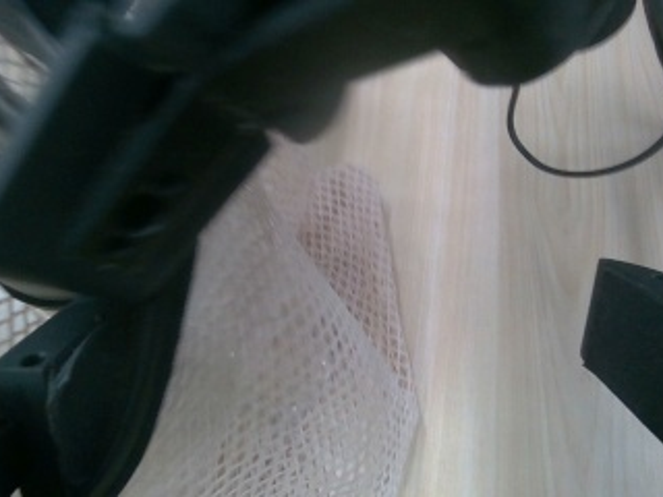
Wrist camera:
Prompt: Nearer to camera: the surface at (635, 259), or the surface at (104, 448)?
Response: the surface at (104, 448)

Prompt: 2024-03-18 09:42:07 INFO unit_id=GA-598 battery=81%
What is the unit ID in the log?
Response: GA-598

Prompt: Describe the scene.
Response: A pale mesh fabric or bag lies on a light wood-grain surface, with dark robot or gripper parts blurred in the foreground. A thin black cable curves across the upper right, and another dark piece juts in from the right edge.

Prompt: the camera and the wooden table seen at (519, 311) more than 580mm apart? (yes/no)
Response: no

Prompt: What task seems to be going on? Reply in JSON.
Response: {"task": "possibly handling a pale mesh fabric or bag", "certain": false}

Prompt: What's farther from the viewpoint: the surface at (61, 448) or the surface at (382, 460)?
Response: the surface at (382, 460)

